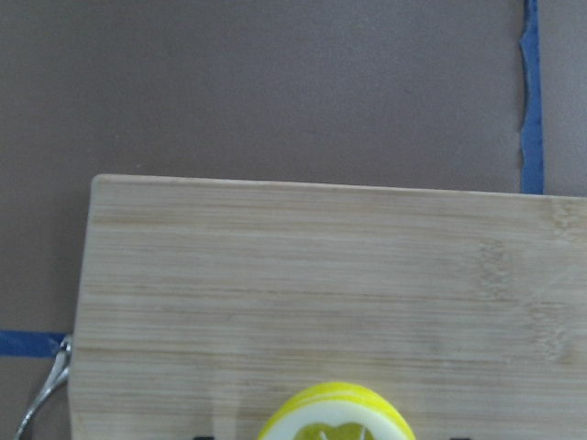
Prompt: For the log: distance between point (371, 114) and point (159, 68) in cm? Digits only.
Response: 9.8

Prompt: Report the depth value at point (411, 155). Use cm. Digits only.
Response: 19.0

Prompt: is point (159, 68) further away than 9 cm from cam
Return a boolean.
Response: True

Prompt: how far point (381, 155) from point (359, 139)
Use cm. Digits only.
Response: 1.2

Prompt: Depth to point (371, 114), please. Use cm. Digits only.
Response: 19.2

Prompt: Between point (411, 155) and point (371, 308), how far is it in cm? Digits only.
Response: 7.2

